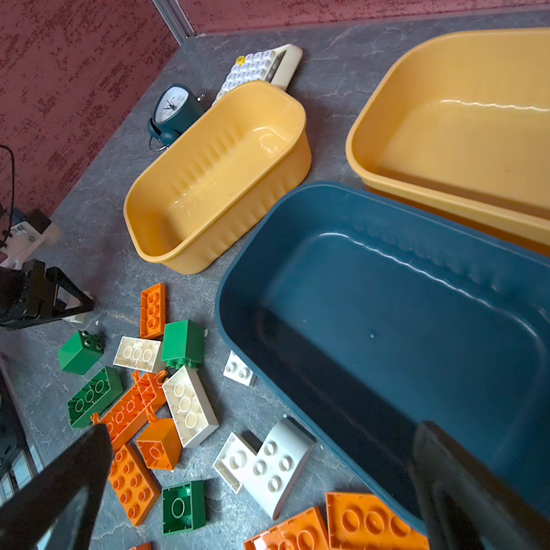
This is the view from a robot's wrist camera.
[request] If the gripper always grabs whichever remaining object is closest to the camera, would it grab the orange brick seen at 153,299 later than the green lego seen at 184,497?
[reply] yes
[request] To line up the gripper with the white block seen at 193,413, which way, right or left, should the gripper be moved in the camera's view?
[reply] left
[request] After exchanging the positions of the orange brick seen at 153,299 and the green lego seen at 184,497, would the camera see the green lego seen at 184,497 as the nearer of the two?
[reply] no
